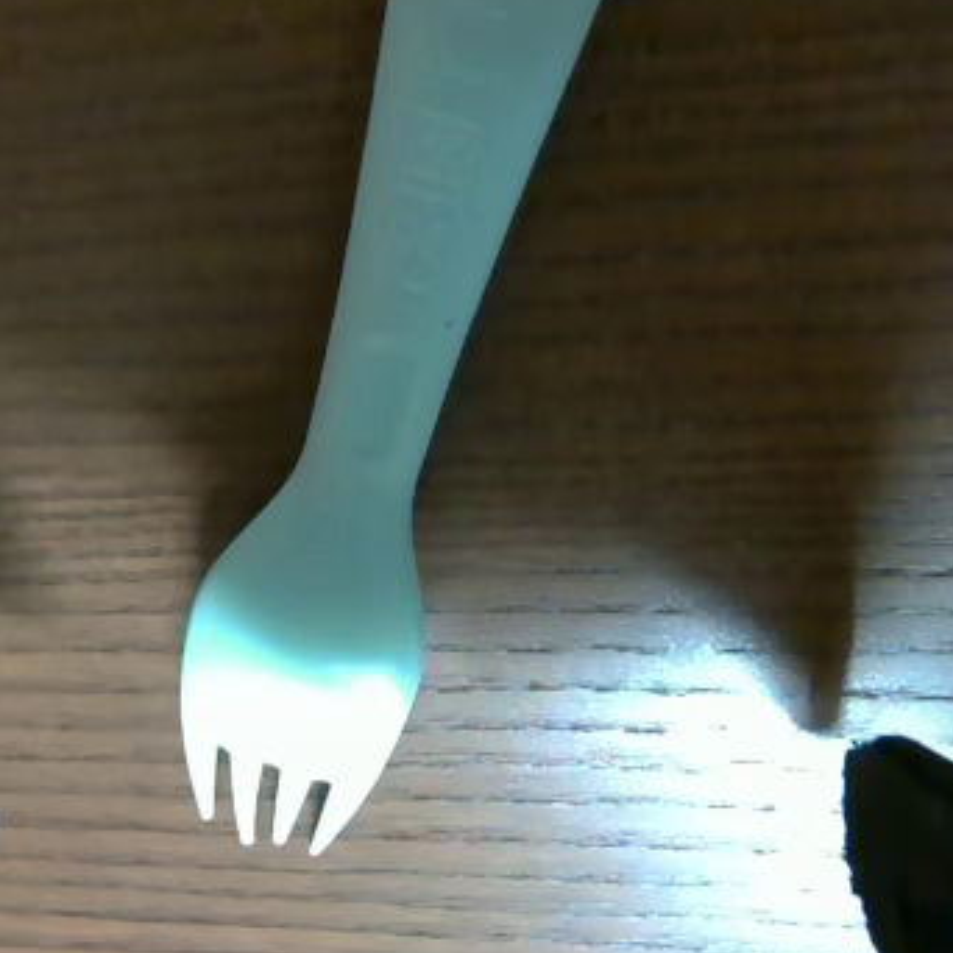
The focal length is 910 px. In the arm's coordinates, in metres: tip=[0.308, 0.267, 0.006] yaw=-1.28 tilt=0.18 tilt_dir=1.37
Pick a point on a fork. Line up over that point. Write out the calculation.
Fork: at (305, 633)
Spot straight below the gripper: (401, 754)
Error right in the image ≈ -0.010 m
Error up in the image ≈ 0.016 m
Image right, in the arm's axes = (cos(yaw), sin(yaw)) = (cos(-1.28), sin(-1.28)) = (0.287, -0.958)
Image up, in the arm's axes = (-sin(yaw), cos(yaw)) = (0.958, 0.287)
Move = error right * image right + error up * image up = -0.010 * (0.287, -0.958) + 0.016 * (0.958, 0.287) = (0.012, 0.014) m
Goal = tip + move = (0.308, 0.267) + (0.012, 0.014) = (0.320, 0.281) m
Distance to move = sqrt(0.012^2 + 0.014^2) = 0.018 m
Lined up already (within 0.02 m)? 0.018 < 0.02, so yes
